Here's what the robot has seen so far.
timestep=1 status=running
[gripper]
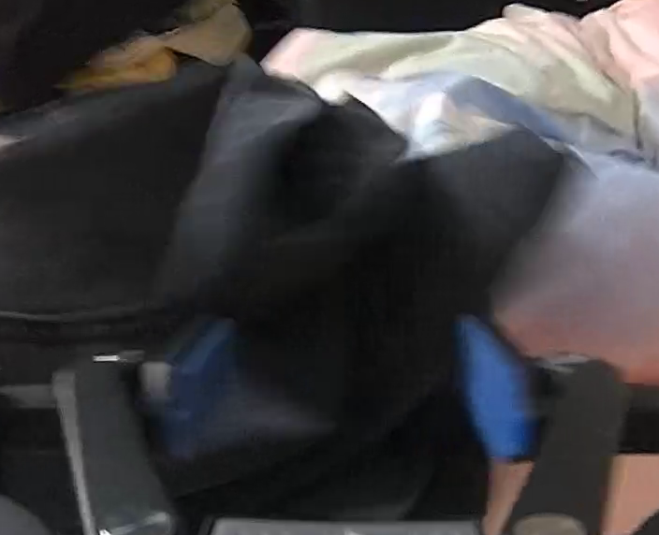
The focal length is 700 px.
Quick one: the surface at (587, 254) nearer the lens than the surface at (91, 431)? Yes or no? No
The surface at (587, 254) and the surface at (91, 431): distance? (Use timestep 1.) About 17.8 cm
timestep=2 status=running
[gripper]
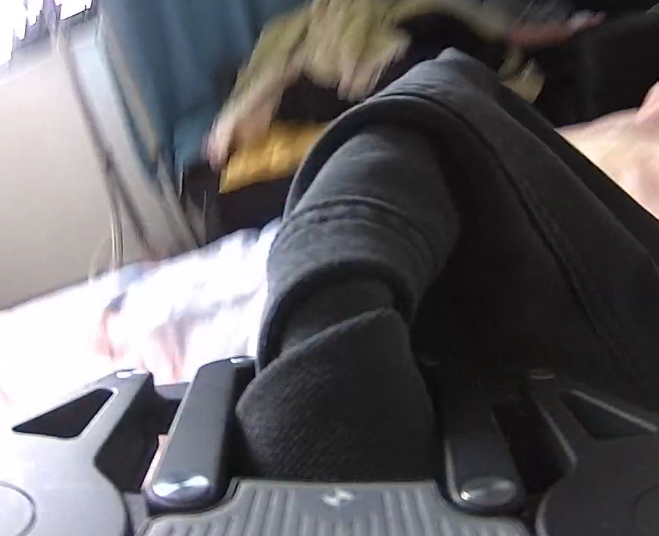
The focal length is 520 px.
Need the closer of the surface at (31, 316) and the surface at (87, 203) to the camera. The surface at (31, 316)
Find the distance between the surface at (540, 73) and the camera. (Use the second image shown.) About 106.2 cm
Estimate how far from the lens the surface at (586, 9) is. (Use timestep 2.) About 134.0 cm
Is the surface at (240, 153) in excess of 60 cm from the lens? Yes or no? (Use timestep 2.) Yes
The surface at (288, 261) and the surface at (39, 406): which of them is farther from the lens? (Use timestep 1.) The surface at (288, 261)
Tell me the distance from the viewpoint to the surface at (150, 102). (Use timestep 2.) About 127.2 cm
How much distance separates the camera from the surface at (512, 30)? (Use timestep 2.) About 112.8 cm
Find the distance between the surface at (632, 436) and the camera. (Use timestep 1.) About 8.3 cm
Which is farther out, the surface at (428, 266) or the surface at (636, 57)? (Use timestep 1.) The surface at (636, 57)
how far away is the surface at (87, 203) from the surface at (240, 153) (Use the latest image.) About 66.1 cm
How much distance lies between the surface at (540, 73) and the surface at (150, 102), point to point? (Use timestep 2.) About 98.4 cm
